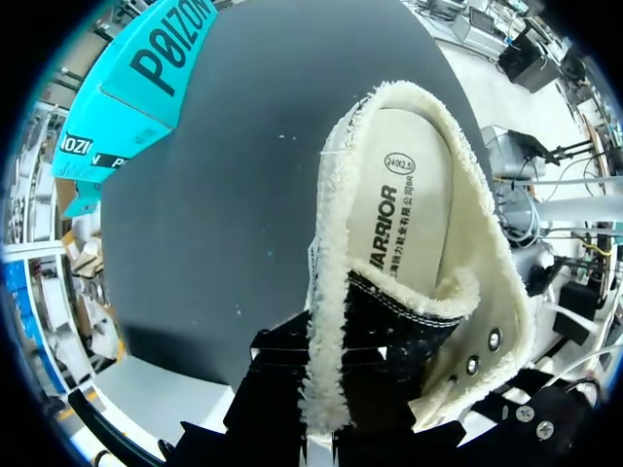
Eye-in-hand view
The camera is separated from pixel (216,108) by 21 centimeters.
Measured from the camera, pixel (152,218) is 22 centimeters away.
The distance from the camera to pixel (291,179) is 20 centimeters.
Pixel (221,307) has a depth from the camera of 21 centimeters.
